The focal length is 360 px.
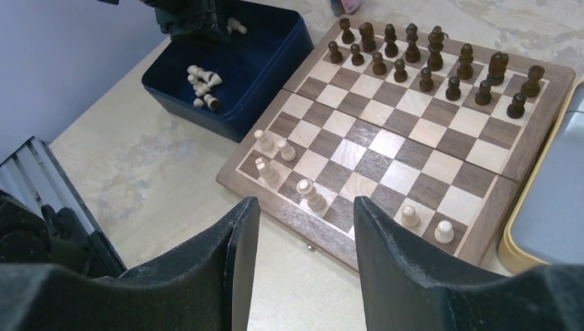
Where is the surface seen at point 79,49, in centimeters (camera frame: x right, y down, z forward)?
(-34.6, -18.9, 60.3)

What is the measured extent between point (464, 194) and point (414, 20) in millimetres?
272

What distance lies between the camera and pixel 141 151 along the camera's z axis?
0.533 m

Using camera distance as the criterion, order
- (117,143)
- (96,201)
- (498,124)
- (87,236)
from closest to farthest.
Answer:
1. (498,124)
2. (87,236)
3. (96,201)
4. (117,143)

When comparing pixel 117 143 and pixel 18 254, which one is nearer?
pixel 18 254

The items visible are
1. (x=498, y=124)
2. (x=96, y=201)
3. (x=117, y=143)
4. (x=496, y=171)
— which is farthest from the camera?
(x=117, y=143)

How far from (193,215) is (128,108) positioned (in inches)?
9.93

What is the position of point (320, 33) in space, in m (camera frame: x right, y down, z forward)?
(0.042, -0.193, 0.527)

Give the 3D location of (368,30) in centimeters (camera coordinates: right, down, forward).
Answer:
(9.0, -15.9, 42.0)

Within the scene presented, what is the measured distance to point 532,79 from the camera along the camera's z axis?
333 mm

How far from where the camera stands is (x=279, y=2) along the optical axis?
0.593 meters

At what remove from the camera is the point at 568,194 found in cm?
31.9

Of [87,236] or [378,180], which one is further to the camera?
[87,236]

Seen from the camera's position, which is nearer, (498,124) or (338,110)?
(498,124)

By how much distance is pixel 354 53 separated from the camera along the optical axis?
17.05 inches

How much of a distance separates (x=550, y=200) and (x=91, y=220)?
1.789ft

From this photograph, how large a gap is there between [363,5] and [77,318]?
1.844 ft

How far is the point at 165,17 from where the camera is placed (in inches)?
18.20

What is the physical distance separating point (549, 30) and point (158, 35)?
61.8 cm

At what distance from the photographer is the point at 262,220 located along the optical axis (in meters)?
0.413

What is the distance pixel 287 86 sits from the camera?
46.1cm

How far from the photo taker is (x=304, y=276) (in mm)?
367

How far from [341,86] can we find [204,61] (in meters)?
0.255
